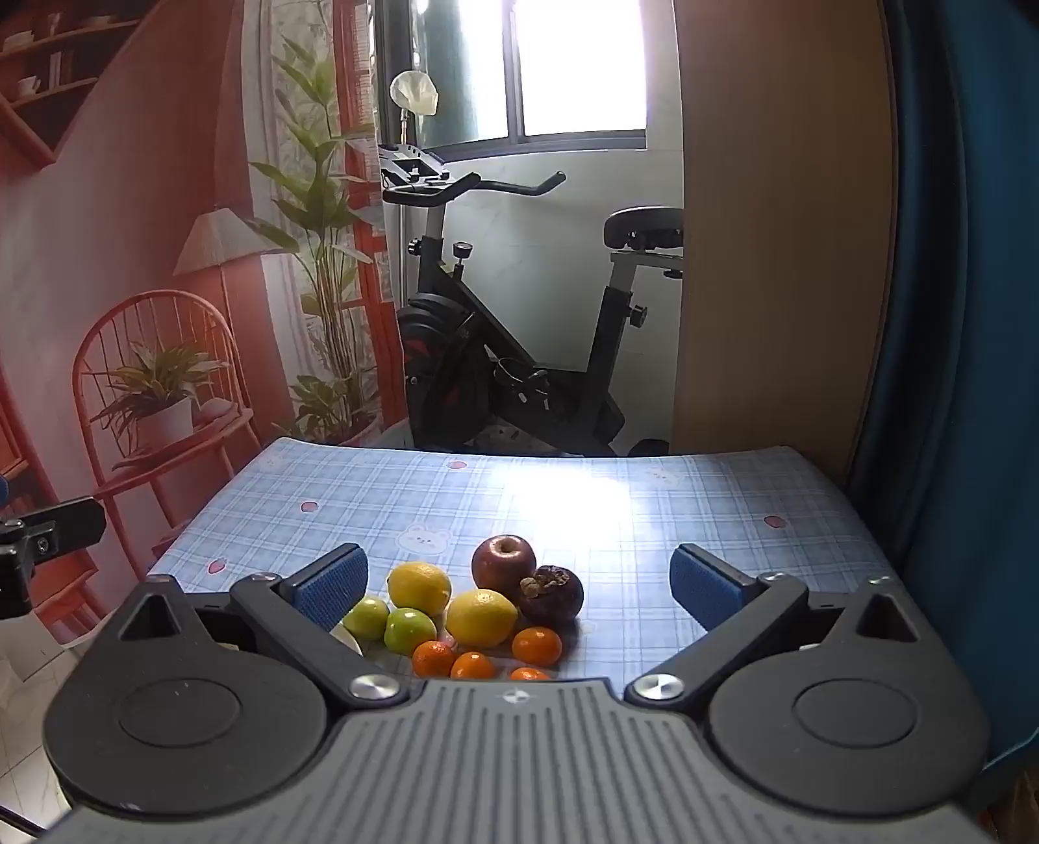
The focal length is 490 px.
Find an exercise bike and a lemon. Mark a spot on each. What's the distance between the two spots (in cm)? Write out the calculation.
Exercise bike: at (471, 373), depth ≈ 140.3 cm
Lemon: at (481, 617), depth ≈ 39.6 cm
Gap in the image plane ≈ 33.9 cm
Depth gap = 140.3 - 39.6 = 100.7 cm
Total distance = √(gap in the image plane² + depth gap²) = √(33.9² + 100.7²) = 106.3 cm
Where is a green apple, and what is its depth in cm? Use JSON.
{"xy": [409, 628], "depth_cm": 39.4}
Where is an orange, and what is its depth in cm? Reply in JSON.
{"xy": [536, 646], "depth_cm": 38.5}
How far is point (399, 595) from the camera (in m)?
0.43
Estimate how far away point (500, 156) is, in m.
1.34
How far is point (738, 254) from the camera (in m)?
0.61
